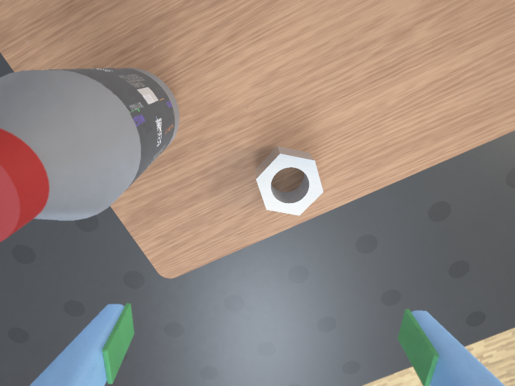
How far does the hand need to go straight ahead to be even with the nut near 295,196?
About 10.8 cm.
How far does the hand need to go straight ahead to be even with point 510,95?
About 12.2 cm.
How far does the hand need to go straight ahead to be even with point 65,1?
About 11.8 cm.
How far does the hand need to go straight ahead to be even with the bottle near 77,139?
About 0.7 cm.
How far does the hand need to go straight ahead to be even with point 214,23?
About 11.9 cm.
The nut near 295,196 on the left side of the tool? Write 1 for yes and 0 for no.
0
